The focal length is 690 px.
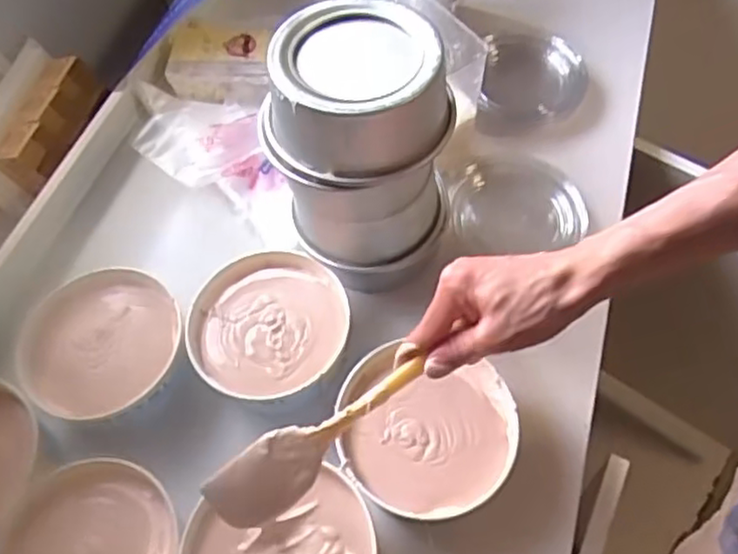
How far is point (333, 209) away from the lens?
625 mm

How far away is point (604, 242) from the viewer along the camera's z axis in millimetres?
463

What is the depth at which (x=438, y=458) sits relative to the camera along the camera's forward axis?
2.019 ft

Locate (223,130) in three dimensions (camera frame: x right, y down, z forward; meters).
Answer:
(-0.189, -0.190, 0.872)

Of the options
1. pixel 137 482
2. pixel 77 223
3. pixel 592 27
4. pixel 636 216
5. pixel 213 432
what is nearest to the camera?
pixel 636 216

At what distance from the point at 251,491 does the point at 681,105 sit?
1.082 m

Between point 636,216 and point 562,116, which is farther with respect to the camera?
point 562,116

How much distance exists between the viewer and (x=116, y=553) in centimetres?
59.2

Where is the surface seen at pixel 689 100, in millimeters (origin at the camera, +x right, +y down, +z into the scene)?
(582, -323, 1233)

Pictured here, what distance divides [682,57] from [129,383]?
1053mm

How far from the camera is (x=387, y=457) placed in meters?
0.615

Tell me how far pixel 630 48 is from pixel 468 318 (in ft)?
2.973

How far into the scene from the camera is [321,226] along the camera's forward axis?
25.32 inches

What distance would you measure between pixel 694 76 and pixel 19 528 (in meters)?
1.214

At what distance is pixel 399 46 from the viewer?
0.573 meters

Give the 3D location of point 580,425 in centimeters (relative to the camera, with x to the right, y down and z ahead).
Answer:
(19.7, 13.8, 66.1)

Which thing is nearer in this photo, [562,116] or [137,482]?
[137,482]

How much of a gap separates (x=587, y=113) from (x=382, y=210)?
363 millimetres

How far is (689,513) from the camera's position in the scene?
141.9cm

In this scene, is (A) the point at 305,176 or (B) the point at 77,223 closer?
(A) the point at 305,176

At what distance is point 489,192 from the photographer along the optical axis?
2.664 feet

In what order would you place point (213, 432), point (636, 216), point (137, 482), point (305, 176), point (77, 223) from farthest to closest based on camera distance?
point (77, 223) > point (213, 432) > point (137, 482) > point (305, 176) > point (636, 216)

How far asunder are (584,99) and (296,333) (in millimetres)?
460
